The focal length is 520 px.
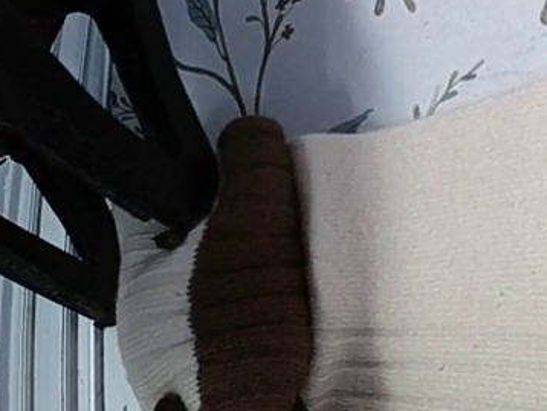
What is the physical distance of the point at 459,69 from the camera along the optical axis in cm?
10.3

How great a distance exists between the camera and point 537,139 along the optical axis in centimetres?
9.0

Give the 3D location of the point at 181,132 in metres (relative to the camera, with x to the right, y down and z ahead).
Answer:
(-0.019, -0.015, 0.104)

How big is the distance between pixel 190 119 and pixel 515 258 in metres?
0.070

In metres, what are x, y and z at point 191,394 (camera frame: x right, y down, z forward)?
(-0.013, 0.033, 0.085)

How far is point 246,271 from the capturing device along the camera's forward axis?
0.305 feet

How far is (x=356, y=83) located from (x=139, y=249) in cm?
6.3

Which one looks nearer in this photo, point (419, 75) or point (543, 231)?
point (543, 231)

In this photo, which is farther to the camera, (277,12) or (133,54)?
(277,12)

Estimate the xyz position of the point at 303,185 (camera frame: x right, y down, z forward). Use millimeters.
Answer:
(6, -4, 111)

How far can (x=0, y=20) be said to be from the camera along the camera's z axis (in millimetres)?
75

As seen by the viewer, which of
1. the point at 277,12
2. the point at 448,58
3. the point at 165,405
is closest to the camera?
the point at 165,405

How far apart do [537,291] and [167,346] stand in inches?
2.65

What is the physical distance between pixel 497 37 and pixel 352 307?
0.063 metres

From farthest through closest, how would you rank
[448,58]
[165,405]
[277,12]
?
1. [277,12]
2. [448,58]
3. [165,405]

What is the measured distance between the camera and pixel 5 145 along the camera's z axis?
0.128 metres

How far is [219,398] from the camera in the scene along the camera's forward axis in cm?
8.2

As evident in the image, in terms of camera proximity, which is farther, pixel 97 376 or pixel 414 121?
pixel 97 376

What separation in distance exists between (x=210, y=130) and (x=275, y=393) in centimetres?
8.2

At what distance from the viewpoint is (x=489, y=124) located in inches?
3.79

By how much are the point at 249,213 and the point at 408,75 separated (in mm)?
47

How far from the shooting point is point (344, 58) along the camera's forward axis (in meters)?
0.122

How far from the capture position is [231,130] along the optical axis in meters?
0.111
